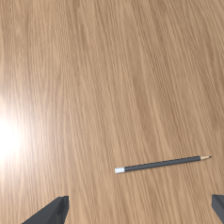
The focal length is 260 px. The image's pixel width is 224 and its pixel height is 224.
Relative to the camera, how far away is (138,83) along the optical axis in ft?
1.359

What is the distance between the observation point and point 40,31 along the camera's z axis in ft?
1.500

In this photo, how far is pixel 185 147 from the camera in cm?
38.0

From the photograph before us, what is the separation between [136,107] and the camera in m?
0.403

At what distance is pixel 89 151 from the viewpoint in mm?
390

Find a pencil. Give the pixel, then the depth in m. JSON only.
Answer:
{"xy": [160, 164], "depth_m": 0.370}

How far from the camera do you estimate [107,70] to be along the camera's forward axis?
1.393ft

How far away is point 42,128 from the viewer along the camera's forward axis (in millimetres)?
406
